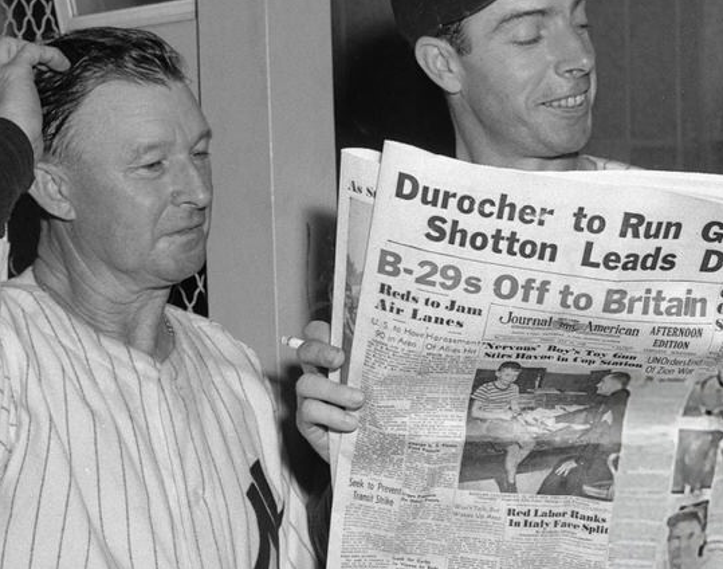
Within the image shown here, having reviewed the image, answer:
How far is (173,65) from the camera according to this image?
5.34ft

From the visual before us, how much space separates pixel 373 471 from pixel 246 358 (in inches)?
13.2

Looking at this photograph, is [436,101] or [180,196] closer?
[180,196]

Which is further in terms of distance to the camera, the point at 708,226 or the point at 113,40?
the point at 113,40

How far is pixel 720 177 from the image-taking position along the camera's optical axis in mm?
1319

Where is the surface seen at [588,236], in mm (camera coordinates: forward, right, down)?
(1360, 191, -40)

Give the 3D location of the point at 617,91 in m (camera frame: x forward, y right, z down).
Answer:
(4.20, 0.66, -0.50)

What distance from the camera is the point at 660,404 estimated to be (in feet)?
4.80

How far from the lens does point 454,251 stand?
4.45 feet

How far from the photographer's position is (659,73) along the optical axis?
13.9ft

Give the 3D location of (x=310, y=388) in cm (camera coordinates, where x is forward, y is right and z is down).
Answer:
(145, -5, 9)

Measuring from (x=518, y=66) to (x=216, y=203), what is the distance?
39 centimetres

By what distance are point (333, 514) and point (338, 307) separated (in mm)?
187

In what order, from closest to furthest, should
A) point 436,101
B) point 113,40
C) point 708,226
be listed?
1. point 708,226
2. point 113,40
3. point 436,101

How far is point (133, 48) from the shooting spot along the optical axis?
1618 millimetres

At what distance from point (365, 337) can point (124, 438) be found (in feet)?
0.89

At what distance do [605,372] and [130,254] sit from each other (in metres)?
0.46

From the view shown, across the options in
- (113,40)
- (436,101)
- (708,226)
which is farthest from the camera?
(436,101)

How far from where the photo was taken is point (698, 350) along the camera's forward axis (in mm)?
1433

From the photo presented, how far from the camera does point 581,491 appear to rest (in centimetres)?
147

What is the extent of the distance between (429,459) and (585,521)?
16 cm

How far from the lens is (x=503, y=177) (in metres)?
1.34
